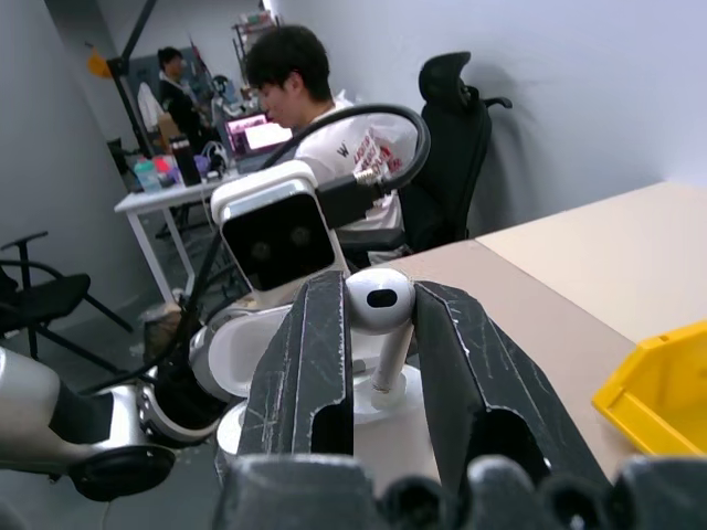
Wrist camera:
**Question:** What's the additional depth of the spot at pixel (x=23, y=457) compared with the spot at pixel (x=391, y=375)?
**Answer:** 12.3 centimetres.

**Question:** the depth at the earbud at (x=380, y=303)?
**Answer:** 9.8 centimetres.

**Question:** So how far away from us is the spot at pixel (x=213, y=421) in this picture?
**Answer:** 31.1 centimetres.

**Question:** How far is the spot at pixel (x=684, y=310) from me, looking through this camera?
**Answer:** 45.0 centimetres.

